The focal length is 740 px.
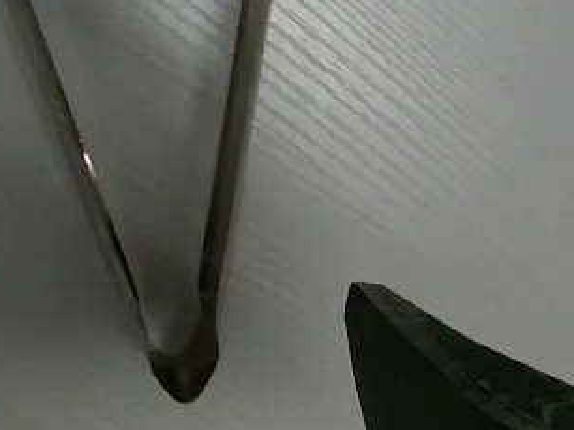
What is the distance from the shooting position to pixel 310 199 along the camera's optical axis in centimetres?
21.0

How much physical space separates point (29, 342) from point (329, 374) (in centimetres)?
9.1

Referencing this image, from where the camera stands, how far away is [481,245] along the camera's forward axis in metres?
0.23

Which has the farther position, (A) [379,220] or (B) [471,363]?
(A) [379,220]

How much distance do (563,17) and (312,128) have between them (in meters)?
0.07

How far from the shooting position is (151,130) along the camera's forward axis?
19.3 centimetres

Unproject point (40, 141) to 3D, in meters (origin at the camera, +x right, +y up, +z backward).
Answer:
(-0.065, 0.019, -0.187)

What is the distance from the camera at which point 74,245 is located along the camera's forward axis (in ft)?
0.65

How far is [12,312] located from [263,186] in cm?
7.9

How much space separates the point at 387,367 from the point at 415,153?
0.10 m

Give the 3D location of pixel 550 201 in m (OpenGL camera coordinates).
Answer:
(0.075, 0.004, -0.227)

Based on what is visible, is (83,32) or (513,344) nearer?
(83,32)

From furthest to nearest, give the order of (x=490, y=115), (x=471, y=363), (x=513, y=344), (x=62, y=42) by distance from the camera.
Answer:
(x=513, y=344) > (x=490, y=115) > (x=62, y=42) > (x=471, y=363)

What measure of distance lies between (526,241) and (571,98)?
0.04 meters

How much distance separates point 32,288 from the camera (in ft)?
0.65

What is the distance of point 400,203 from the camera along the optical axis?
217 millimetres

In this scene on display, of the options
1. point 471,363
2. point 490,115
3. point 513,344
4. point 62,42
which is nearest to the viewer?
point 471,363

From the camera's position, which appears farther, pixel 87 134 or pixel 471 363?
pixel 87 134

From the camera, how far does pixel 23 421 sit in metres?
0.21

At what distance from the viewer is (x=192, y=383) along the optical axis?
21.9 centimetres

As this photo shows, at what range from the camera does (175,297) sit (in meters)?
0.21

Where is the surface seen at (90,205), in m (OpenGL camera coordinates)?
(-0.053, 0.003, -0.196)

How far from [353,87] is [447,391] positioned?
11.8cm
